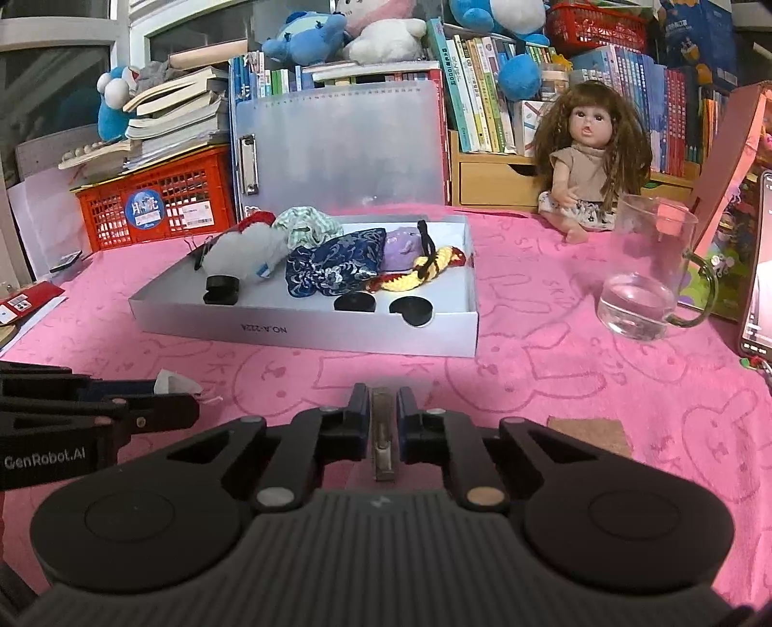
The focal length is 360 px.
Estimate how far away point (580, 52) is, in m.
0.470
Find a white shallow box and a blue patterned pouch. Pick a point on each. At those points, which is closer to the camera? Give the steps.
White shallow box: pixel (170, 306), depth ≈ 26.3 cm
Blue patterned pouch: pixel (333, 268), depth ≈ 29.9 cm
Comparison: 26.3 < 29.9
Answer: white shallow box
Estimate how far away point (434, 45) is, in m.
0.479
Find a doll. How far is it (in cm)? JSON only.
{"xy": [591, 142], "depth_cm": 40.8}
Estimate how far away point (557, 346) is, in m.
0.235
